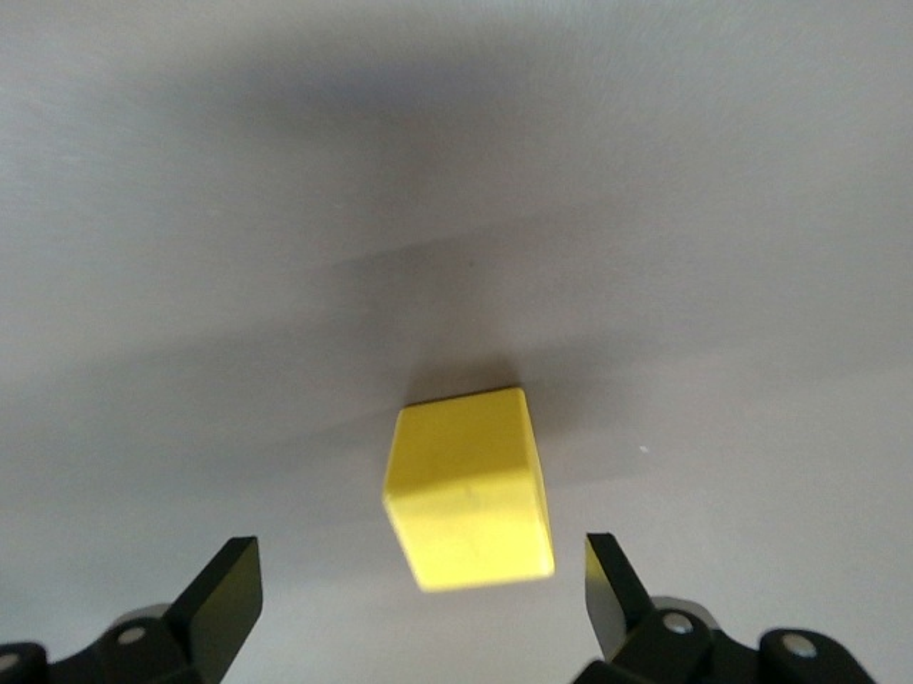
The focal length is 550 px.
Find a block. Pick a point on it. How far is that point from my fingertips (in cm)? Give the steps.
Where the fingertips would meet: at (423, 545), depth ≈ 16.4 cm
Block: at (470, 489), depth ≈ 17.7 cm
Forward = object depth - fingertip depth = 17.7 - 16.4 = 1.3 cm
Right of the fingertips ≈ 1.4 cm
Down from the fingertips ≈ -1.3 cm
Straight-line distance = √(forward² + right² + down²) = √(1.3² + 1.4² + (-1.3)²) = 2.3 cm
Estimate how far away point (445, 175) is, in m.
0.176
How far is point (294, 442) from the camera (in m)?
0.230
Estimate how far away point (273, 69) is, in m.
0.162
